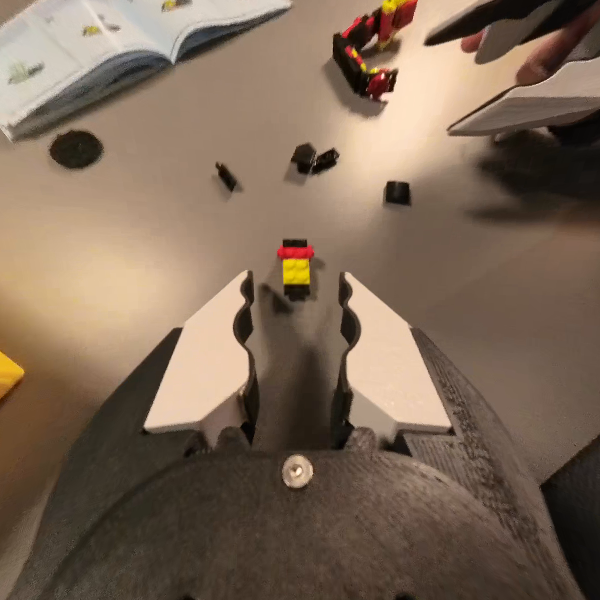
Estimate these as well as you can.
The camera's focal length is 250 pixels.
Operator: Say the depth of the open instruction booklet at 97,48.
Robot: 186 mm
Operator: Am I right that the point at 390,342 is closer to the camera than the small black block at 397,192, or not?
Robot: yes
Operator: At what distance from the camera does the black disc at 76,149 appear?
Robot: 179 mm
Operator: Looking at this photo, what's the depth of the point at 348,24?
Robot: 243 mm
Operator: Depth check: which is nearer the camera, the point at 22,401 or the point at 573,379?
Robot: the point at 22,401
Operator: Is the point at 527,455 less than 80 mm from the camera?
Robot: no
